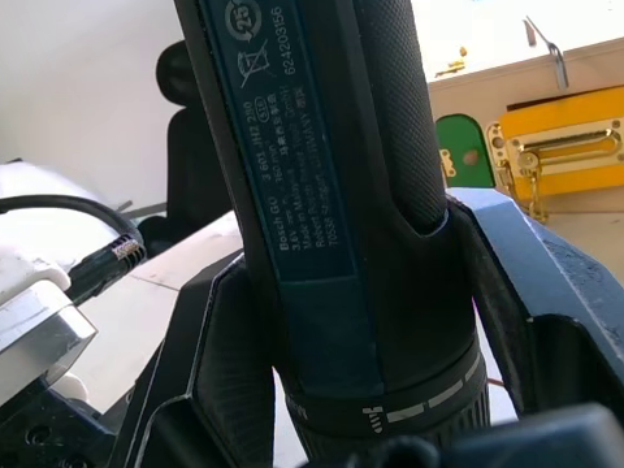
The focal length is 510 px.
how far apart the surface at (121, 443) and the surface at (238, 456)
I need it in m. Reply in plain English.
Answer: The estimated distance from the surface at (238, 456) to the surface at (121, 443) is 0.015m.
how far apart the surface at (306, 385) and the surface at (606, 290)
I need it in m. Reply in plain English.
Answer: The estimated distance from the surface at (606, 290) to the surface at (306, 385) is 0.046m.
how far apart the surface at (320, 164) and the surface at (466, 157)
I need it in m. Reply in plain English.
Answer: The estimated distance from the surface at (466, 157) to the surface at (320, 164) is 0.374m.
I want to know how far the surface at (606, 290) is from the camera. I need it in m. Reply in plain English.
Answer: The range from the camera to the surface at (606, 290) is 0.062m.
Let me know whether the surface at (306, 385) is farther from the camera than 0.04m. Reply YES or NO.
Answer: YES
